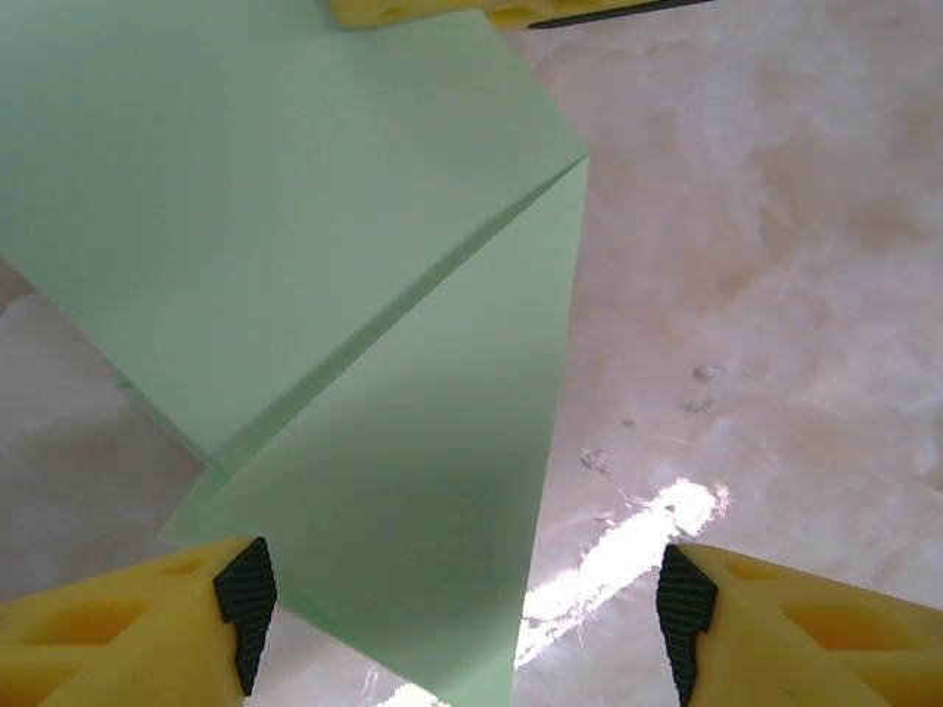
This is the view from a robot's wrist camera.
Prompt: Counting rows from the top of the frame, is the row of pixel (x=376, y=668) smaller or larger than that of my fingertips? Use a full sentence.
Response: The row number is larger for pixel (x=376, y=668).

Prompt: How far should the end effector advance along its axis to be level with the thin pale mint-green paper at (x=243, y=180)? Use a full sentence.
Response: In the gripper's forward direction, the gap from the tips to the thin pale mint-green paper at (x=243, y=180) measures 4.3 centimetres.

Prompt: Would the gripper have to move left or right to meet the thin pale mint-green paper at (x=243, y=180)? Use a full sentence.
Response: The side of the gripper that the thin pale mint-green paper at (x=243, y=180) is on is the left.

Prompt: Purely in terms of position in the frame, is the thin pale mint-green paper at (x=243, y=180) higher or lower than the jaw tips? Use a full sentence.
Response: In the frame, the thin pale mint-green paper at (x=243, y=180) appears higher than the jaw tips.

